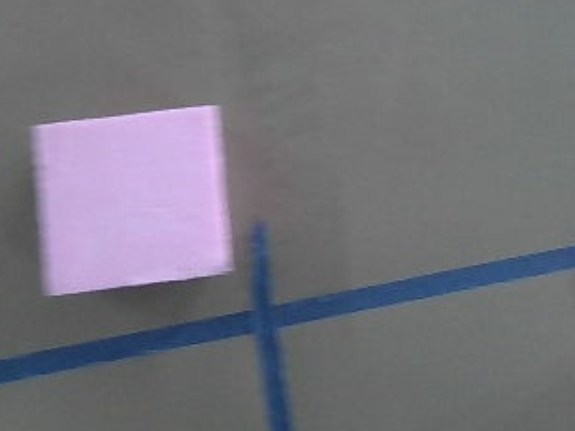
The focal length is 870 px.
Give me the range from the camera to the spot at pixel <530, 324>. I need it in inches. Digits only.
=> 15.3
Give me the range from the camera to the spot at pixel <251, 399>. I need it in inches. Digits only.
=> 14.7
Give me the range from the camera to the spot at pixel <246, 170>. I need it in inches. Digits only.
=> 14.6
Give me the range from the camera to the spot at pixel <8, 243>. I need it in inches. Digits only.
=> 14.1
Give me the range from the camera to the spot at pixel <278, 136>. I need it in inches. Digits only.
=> 14.6
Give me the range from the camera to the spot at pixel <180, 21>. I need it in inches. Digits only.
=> 14.4
